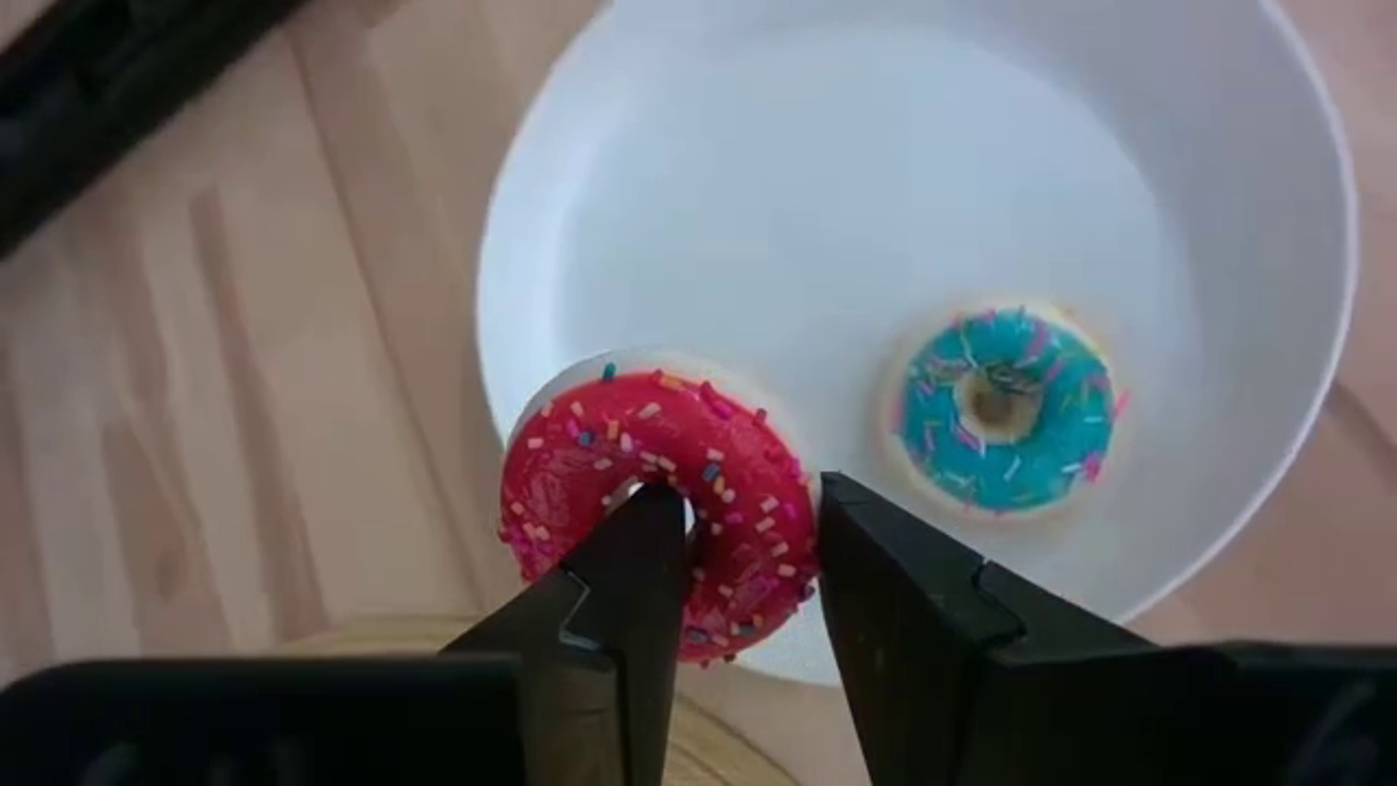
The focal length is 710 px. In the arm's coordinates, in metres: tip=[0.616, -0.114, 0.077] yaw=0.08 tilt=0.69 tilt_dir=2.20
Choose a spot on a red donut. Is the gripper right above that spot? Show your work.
Red donut: at (749, 511)
Where the gripper would land: (762, 510)
Gap right in the image: about 0.003 m
Gap up in the image: about 0.000 m
Image right, in the arm's axes = (cos(yaw), sin(yaw)) = (cos(0.08), sin(0.08)) = (0.997, 0.080)
Image up, in the arm's axes = (-sin(yaw), cos(yaw)) = (-0.080, 0.997)
Move = gap right * image right + gap up * image up = 0.003 * (0.997, 0.080) + 0.000 * (-0.080, 0.997) = (0.003, 0.000) m
New position = tip + move = (0.616, -0.114) + (0.003, 0.000) = (0.619, -0.114) m
Distance to move = sqrt(0.003^2 + 0.000^2) = 0.003 m
Lined up (within 0.02 m)? 0.003 < 0.02, so yes
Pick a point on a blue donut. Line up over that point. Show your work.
Blue donut: at (1005, 411)
Where the gripper would land: (762, 510)
Gap right in the image: about 0.036 m
Gap up in the image: about 0.023 m
Image right, in the arm's axes = (cos(yaw), sin(yaw)) = (cos(0.08), sin(0.08)) = (0.997, 0.080)
Image up, in the arm's axes = (-sin(yaw), cos(yaw)) = (-0.080, 0.997)
Move = gap right * image right + gap up * image up = 0.036 * (0.997, 0.080) + 0.023 * (-0.080, 0.997) = (0.034, 0.026) m
New position = tip + move = (0.616, -0.114) + (0.034, 0.026) = (0.650, -0.088) m
Distance to move = sqrt(0.034^2 + 0.026^2) = 0.043 m
Already lined up (within 0.02 m)? 0.043 >= 0.02, so no
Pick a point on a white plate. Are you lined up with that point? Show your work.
White plate: at (721, 195)
Where the gripper would land: (762, 510)
Gap right in the image: about -0.032 m
Gap up in the image: about 0.091 m
Image right, in the arm's axes = (cos(yaw), sin(yaw)) = (cos(0.08), sin(0.08)) = (0.997, 0.080)
Image up, in the arm's axes = (-sin(yaw), cos(yaw)) = (-0.080, 0.997)
Move = gap right * image right + gap up * image up = -0.032 * (0.997, 0.080) + 0.091 * (-0.080, 0.997) = (-0.039, 0.088) m
New position = tip + move = (0.616, -0.114) + (-0.039, 0.088) = (0.577, -0.026) m
Distance to move = sqrt((-0.039)^2 + 0.088^2) = 0.096 m
Lined up (within 0.02 m)? 0.096 >= 0.02, so no
